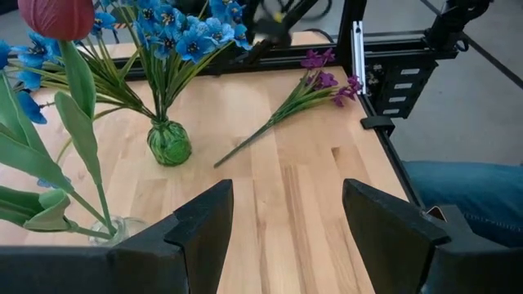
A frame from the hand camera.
### Is it false that the green vase sits right of the photo's centre?
yes

### Suppose the green vase gets nudged to the left in the picture; would it end up more centred?
no

